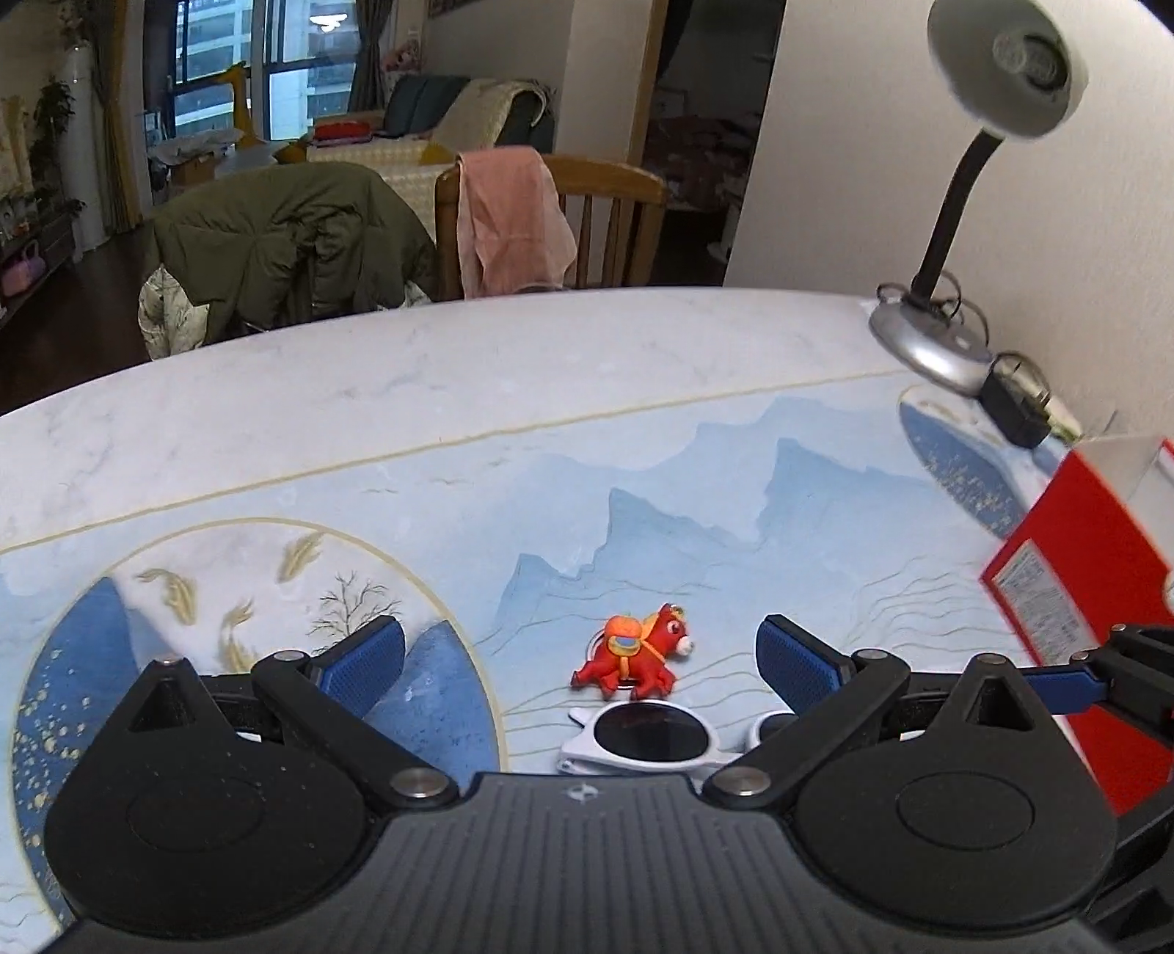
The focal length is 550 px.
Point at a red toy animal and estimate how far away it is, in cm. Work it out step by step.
Position in the image: (629, 654)
Edges: (599, 633), (667, 668)
Span in pixels = sqrt((667 - 599)**2 + (668 - 633)**2) = 76 px
Actual span ~ 3.1 cm
Depth = focal length * actual span / span in pixels = 550 * 3.1 / 76 = 22.4 cm
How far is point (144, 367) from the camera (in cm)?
33.9
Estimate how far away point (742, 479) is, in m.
0.318
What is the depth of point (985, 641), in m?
0.244
